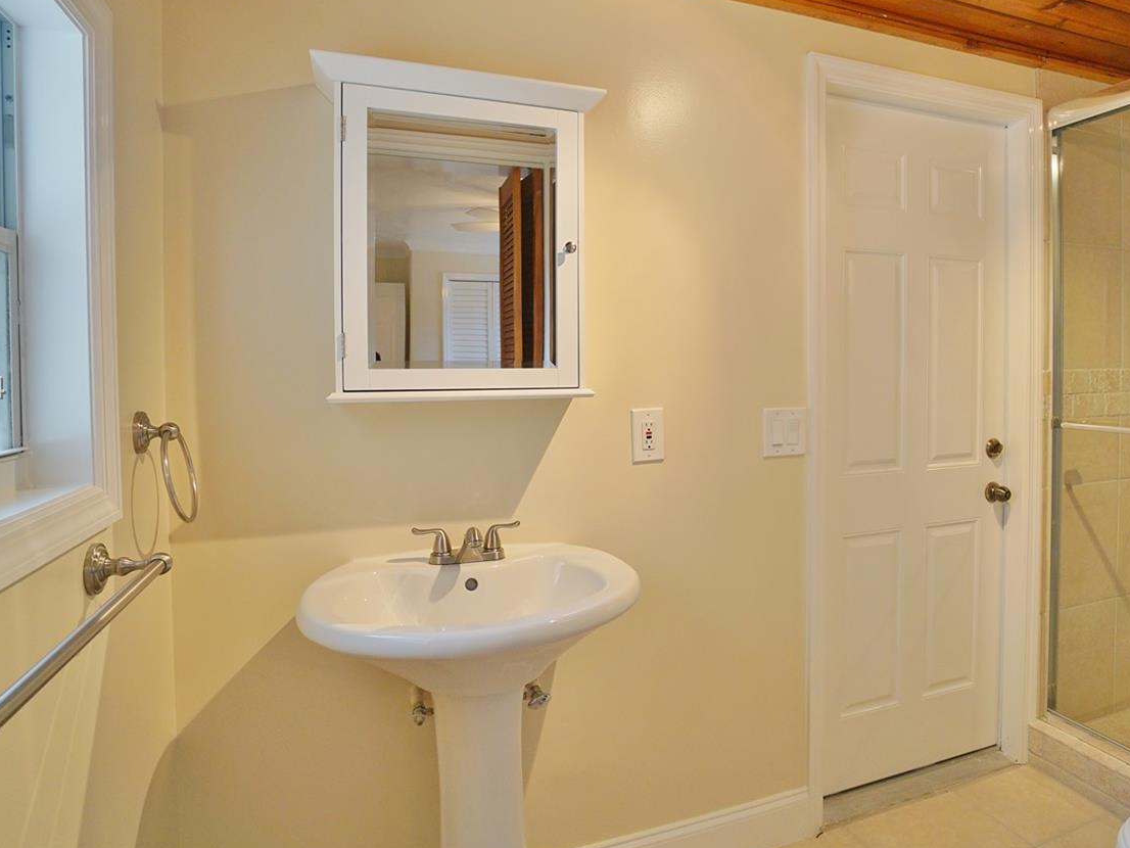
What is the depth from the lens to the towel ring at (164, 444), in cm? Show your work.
Edges: (133, 414), (198, 514)
True size parallel to the image plane ≈ 20.0 cm
Apparent size = sqrt((198 - 133)^2 + (514 - 414)^2) = 119 px
Focal length ≈ 680 px
Depth = focal length * true size / apparent size = 680 * 20.0 / 119 = 114.3 cm
